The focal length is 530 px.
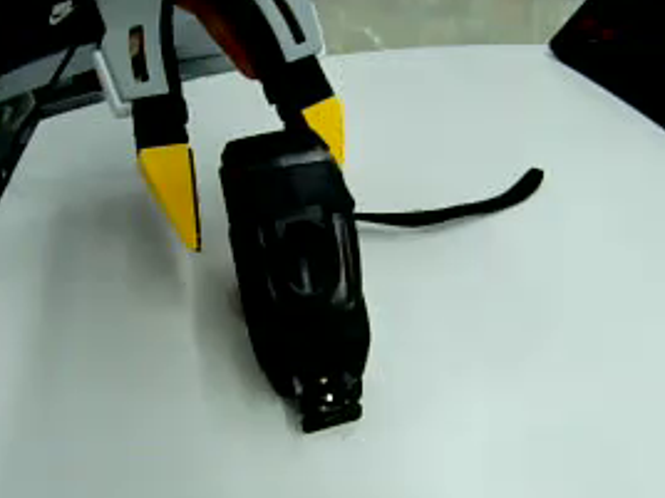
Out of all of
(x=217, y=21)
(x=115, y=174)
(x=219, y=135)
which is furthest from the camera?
(x=219, y=135)

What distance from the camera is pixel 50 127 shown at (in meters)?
0.444

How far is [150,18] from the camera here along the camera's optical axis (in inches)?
8.07

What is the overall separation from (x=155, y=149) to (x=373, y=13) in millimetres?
3080

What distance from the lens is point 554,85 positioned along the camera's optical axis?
44.3cm

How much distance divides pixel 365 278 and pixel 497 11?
3296mm

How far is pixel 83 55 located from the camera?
2.935 ft

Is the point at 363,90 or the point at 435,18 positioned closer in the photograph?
the point at 363,90

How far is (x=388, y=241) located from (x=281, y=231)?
0.111 meters

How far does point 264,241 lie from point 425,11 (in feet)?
10.519

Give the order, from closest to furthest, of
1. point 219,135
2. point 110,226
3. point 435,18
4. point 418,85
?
point 110,226 < point 219,135 < point 418,85 < point 435,18

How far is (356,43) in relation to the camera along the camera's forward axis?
256.4 cm

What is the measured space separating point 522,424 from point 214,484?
121 millimetres

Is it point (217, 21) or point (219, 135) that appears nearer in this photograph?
point (217, 21)

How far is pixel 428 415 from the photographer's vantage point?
0.197 metres

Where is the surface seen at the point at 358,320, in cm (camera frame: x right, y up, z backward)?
(1.0, -2.6, -19.0)

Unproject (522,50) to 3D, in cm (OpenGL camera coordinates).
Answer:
(20.9, 21.7, -51.9)

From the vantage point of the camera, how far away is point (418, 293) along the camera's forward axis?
0.816 ft

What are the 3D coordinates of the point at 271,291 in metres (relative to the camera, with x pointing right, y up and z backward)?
(-0.021, -0.015, -0.183)

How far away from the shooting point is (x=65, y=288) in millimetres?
264

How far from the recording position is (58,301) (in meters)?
0.257

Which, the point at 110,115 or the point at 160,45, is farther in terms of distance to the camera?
the point at 110,115

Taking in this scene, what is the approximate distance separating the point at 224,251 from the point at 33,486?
15.7cm
